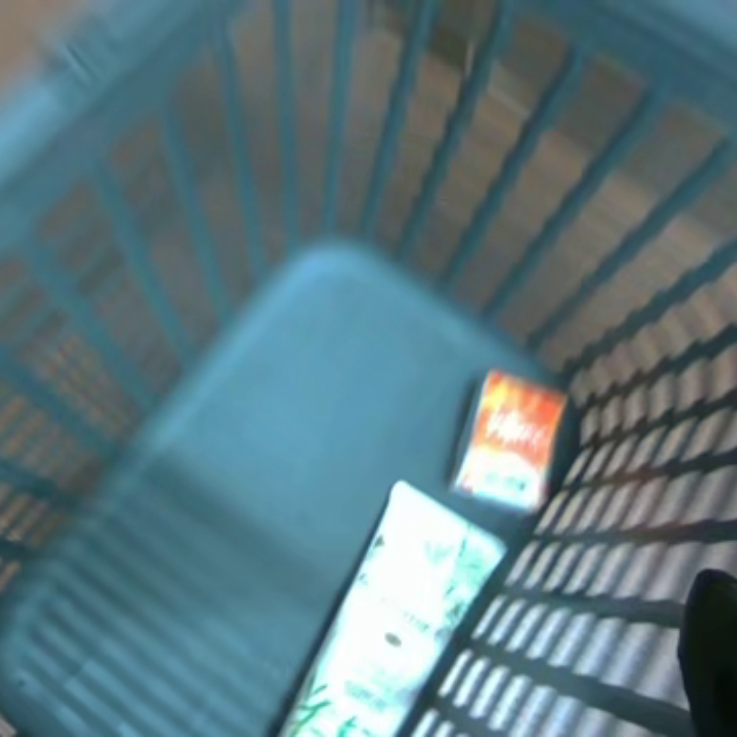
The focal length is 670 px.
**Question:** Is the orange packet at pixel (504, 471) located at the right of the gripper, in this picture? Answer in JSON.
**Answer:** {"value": true}

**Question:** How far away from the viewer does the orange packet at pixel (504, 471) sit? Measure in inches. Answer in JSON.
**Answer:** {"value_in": 15.8}

